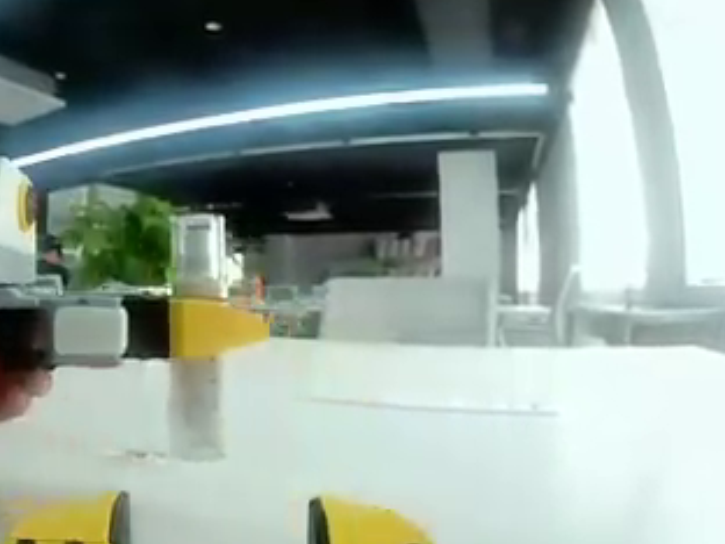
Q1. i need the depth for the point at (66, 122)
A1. Roughly 386.9 centimeters from the viewpoint.

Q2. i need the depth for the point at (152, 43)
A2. Roughly 305.0 centimeters from the viewpoint.

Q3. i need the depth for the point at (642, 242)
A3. Roughly 248.2 centimeters from the viewpoint.

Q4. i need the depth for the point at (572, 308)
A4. Roughly 253.8 centimeters from the viewpoint.

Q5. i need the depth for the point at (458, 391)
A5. Roughly 59.9 centimeters from the viewpoint.

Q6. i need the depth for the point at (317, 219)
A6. Roughly 540.8 centimeters from the viewpoint.

